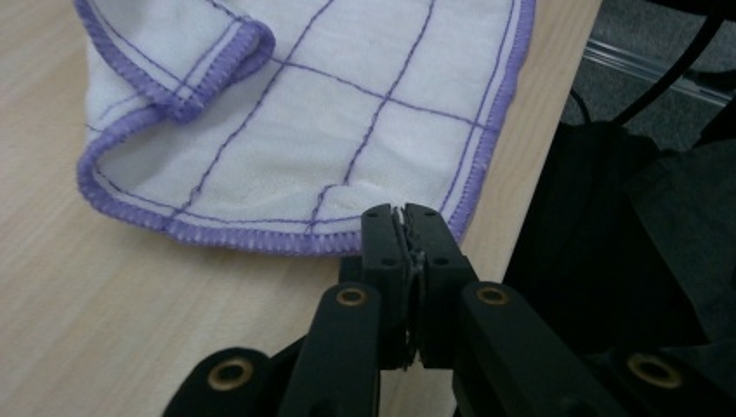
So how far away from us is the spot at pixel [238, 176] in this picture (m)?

Maybe 0.112 m.

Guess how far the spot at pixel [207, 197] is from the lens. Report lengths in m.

0.107 m.

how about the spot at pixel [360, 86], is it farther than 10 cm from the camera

yep

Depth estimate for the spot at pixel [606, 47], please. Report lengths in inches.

I'd say 45.4 in.

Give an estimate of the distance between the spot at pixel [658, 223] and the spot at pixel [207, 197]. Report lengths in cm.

Somewhere around 26.2 cm.

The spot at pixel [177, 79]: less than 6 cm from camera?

nope

